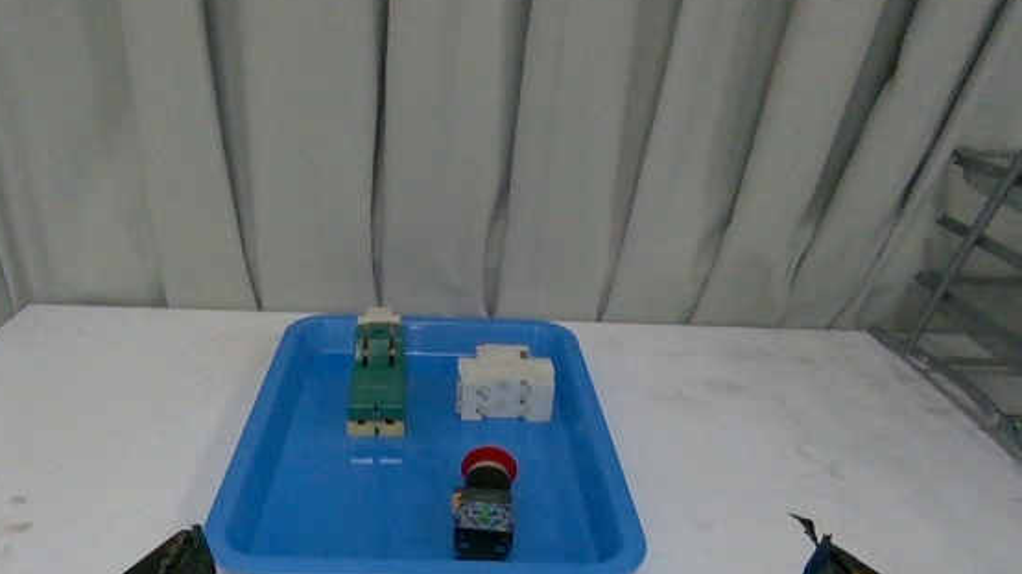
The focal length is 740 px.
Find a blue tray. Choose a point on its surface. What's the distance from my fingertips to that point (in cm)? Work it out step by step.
Where the fingertips would meet: pixel (495, 537), depth ≈ 10.2 cm
Blue tray: pixel (318, 501), depth ≈ 51.0 cm
Forward = object depth - fingertip depth = 51.0 - 10.2 = 40.8 cm
Right of the fingertips ≈ -8.7 cm
Down from the fingertips ≈ 6.1 cm
Straight-line distance = √(forward² + right² + down²) = √(40.8² + (-8.7)² + 6.1²) = 42.2 cm
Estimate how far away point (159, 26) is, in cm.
58.6
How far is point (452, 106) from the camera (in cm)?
61.9
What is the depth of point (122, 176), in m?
0.668
